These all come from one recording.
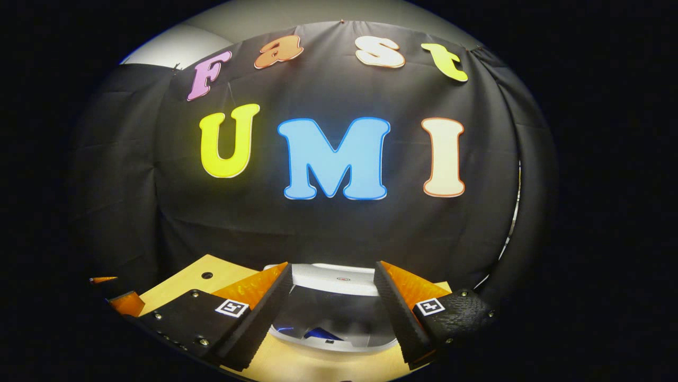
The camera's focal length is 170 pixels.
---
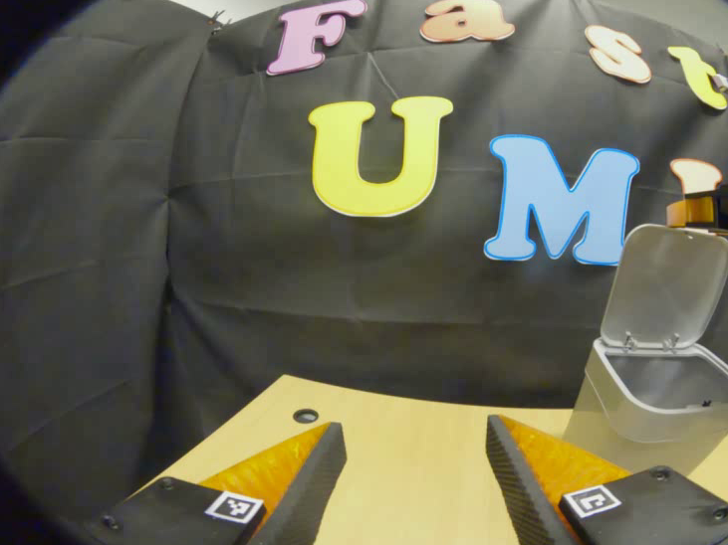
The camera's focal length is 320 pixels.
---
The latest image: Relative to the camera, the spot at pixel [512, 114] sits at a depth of 59.4 cm.
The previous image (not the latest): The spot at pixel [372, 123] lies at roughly 45.3 cm from the camera.
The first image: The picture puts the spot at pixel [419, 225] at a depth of 51.3 cm.
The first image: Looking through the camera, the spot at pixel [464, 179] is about 45.7 cm away.
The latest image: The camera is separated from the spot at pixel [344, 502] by 36.9 cm.
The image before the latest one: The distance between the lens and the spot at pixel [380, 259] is 55.6 cm.
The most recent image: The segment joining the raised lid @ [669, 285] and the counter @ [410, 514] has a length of 56.1 cm.
